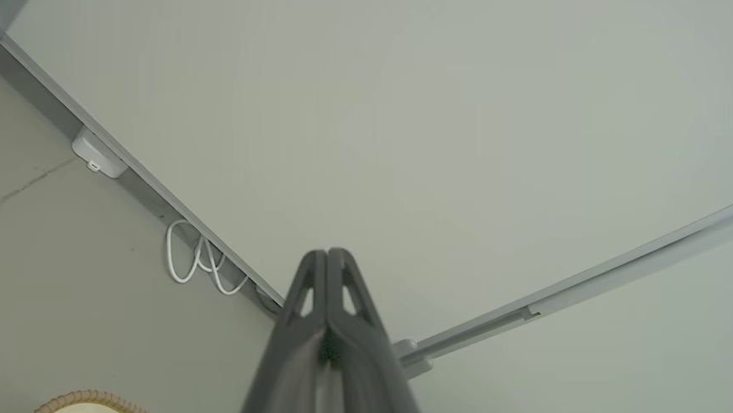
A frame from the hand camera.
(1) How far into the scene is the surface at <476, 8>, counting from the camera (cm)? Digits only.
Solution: 59.2
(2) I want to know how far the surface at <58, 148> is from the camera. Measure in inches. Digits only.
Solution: 25.9
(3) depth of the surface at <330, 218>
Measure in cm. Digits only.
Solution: 76.0
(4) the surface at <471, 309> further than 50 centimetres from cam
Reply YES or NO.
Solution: YES.
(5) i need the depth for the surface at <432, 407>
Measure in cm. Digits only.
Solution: 105.0
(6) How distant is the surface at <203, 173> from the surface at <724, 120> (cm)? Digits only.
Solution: 85.7
